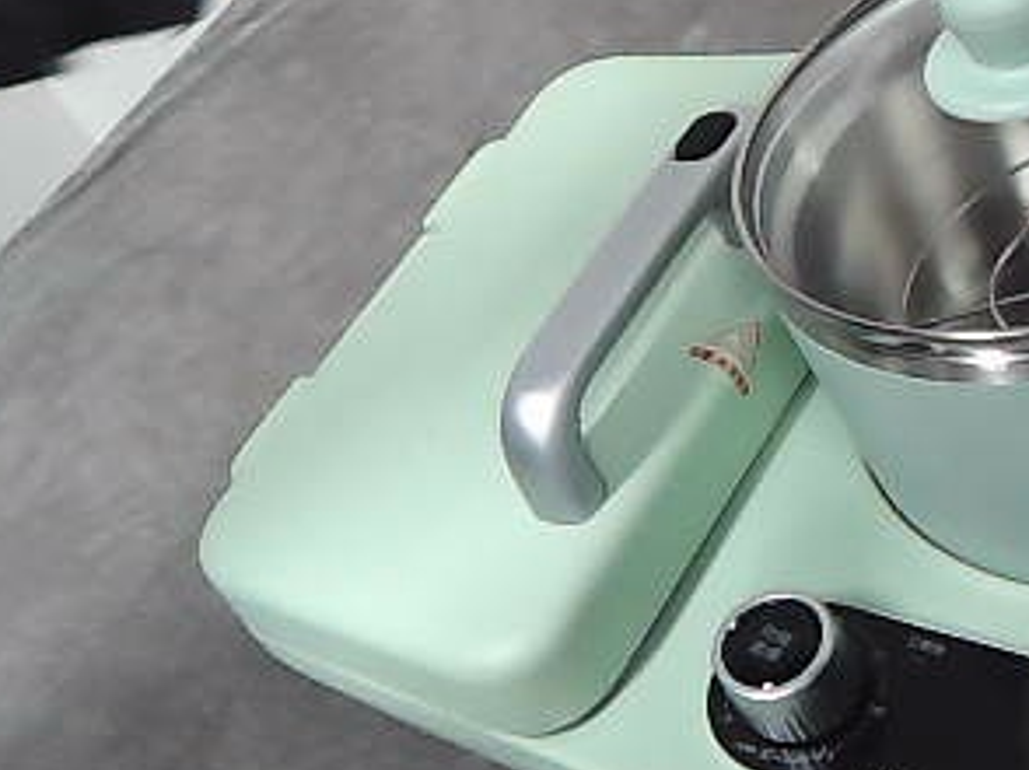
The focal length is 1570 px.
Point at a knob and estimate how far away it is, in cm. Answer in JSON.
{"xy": [792, 673], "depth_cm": 39.1}
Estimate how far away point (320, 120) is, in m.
0.911
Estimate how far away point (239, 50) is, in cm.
104.3
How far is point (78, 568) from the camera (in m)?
0.716
